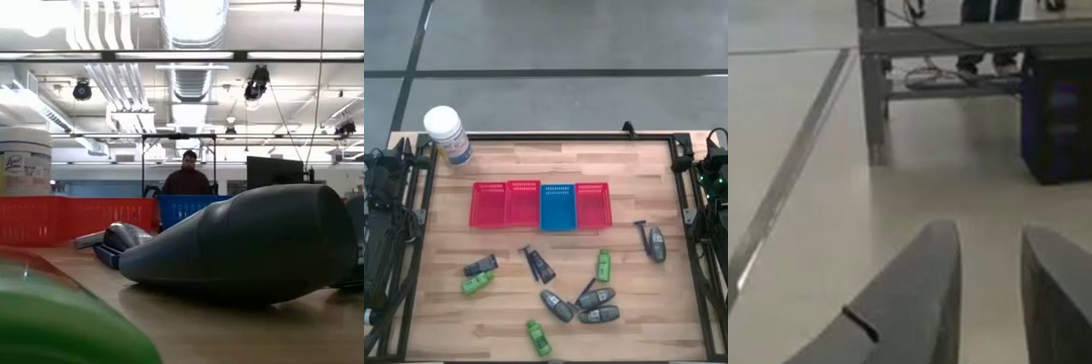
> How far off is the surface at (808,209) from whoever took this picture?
Roughly 2.40 m
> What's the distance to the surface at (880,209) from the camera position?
Roughly 2.37 m
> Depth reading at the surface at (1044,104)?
Roughly 2.59 m
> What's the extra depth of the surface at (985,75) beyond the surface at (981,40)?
Roughly 0.57 m
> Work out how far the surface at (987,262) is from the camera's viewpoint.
Roughly 2.04 m
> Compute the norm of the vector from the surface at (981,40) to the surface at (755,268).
Roughly 1.22 m
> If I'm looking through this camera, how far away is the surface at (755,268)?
Roughly 2.07 m
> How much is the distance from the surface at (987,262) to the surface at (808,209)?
Roughly 0.68 m
